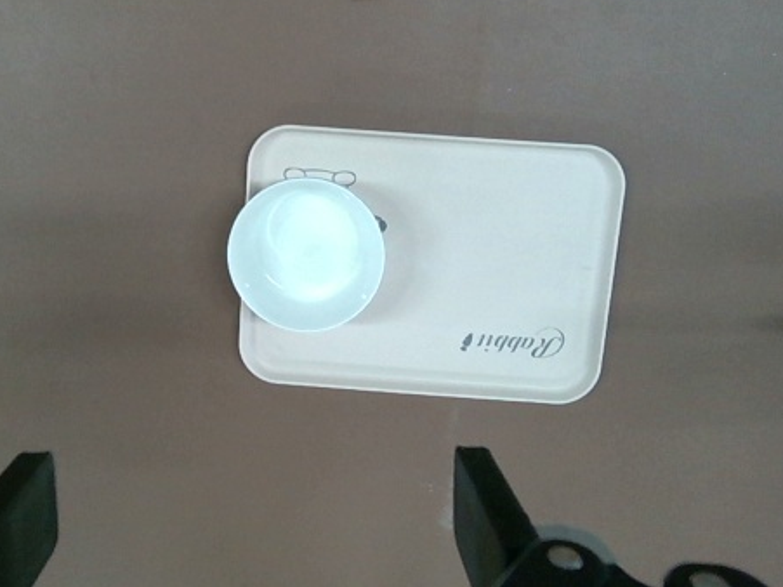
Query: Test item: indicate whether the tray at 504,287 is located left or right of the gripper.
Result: right
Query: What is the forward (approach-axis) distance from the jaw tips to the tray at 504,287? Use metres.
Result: 0.397 metres
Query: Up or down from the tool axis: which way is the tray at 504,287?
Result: down
